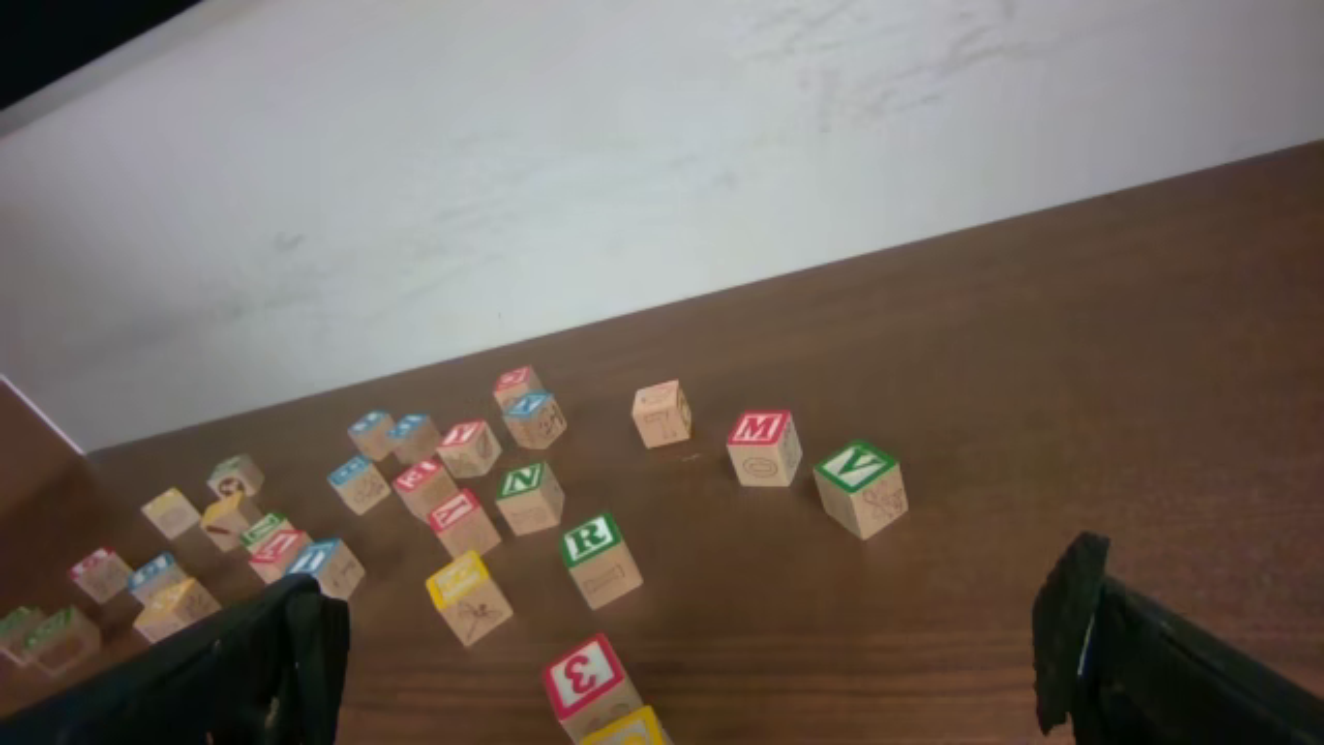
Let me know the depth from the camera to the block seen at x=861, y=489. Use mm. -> ~308 mm
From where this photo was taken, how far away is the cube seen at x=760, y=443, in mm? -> ~364 mm
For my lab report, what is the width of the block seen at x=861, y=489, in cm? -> ~4.2 cm
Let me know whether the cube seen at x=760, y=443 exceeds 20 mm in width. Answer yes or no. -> yes
